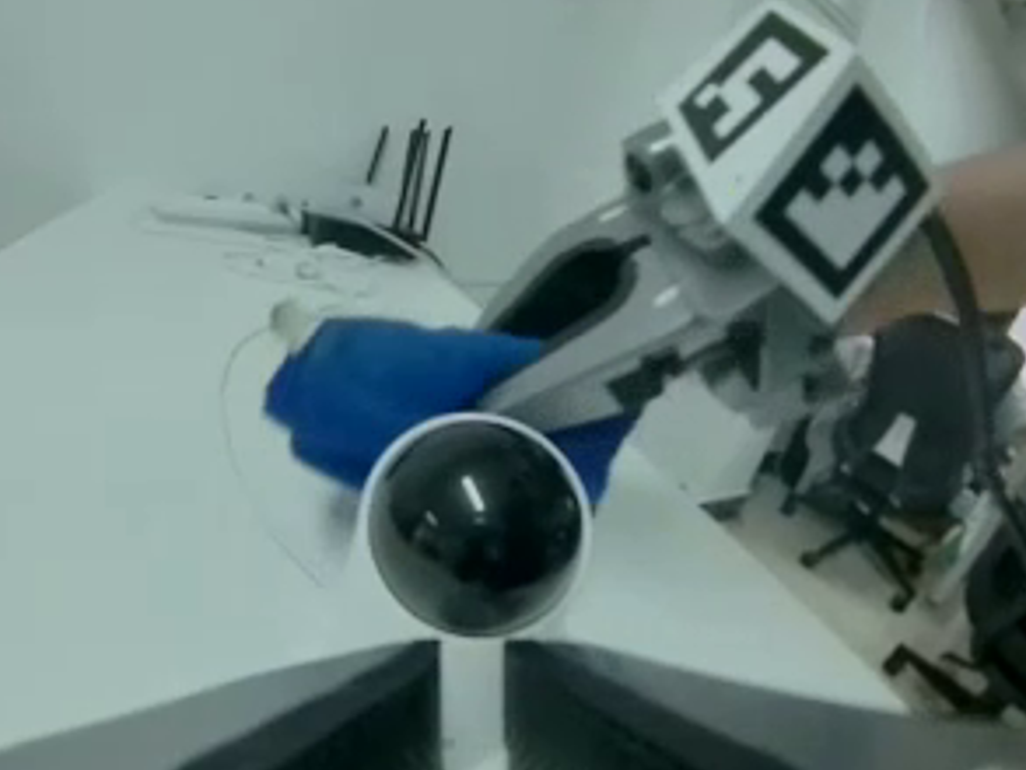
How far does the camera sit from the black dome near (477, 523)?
The camera is separated from the black dome near (477, 523) by 5 in.
